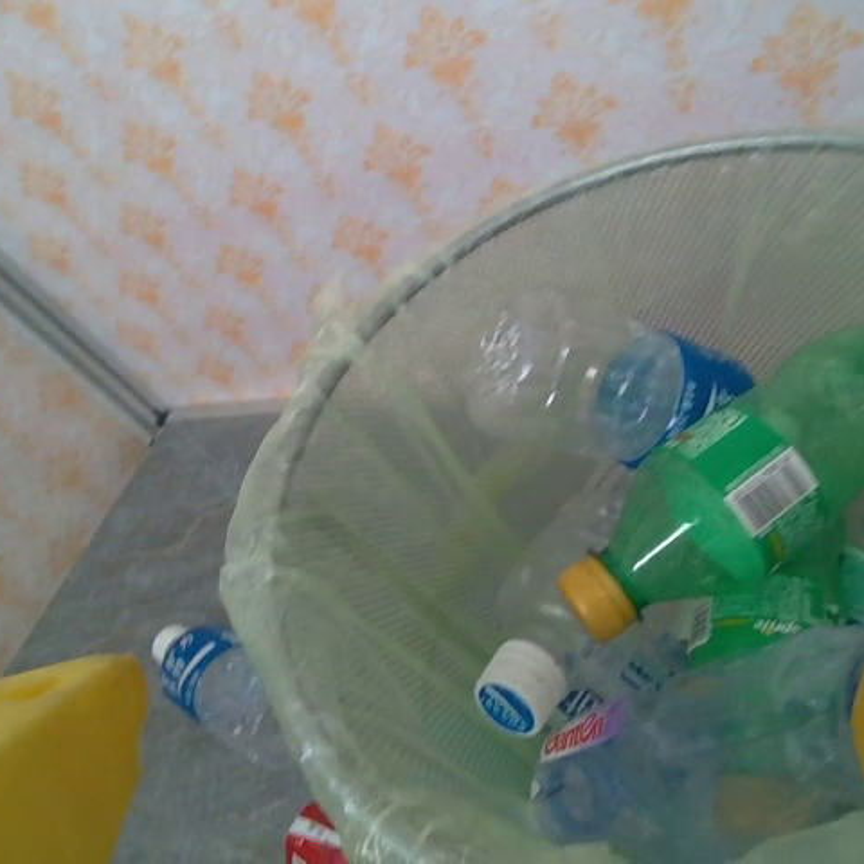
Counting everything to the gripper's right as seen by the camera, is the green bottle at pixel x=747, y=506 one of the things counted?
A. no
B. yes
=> B.
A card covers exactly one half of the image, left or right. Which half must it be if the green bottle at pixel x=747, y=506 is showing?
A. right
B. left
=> B.
